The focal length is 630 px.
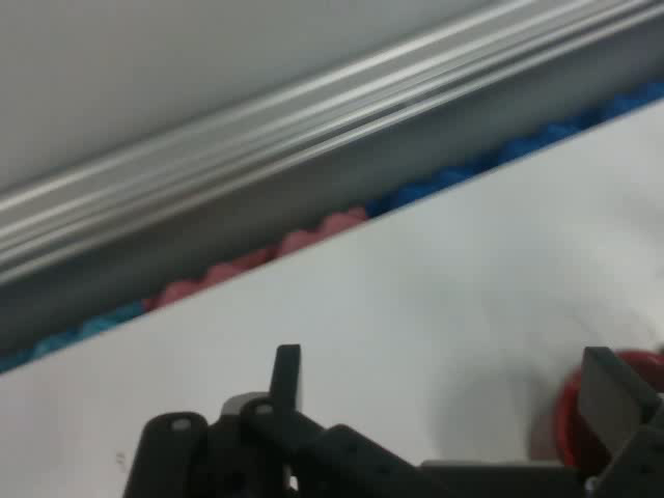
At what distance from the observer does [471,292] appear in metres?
0.48

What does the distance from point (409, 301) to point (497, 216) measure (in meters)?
0.10

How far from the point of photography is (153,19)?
1.512ft

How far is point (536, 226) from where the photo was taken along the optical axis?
19.58 inches

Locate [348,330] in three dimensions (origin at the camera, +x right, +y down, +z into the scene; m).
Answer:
(0.011, 0.061, 0.467)

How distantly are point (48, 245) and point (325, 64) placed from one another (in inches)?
11.04

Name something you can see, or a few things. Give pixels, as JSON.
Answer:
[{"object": "red mug", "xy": [585, 446]}]

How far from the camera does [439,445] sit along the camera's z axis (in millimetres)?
431

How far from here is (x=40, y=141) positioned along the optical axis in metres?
0.51

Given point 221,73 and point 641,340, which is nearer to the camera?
point 641,340

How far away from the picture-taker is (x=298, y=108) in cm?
54.5

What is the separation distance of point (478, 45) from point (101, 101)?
1.080ft

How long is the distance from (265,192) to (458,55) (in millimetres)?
217

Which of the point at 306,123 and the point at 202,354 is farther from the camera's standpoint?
the point at 306,123

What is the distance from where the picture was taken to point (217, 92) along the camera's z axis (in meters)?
0.54

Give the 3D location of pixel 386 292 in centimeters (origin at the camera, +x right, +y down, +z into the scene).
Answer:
(4.1, 3.4, 47.8)

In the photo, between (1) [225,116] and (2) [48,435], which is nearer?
(2) [48,435]

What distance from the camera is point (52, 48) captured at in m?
0.45
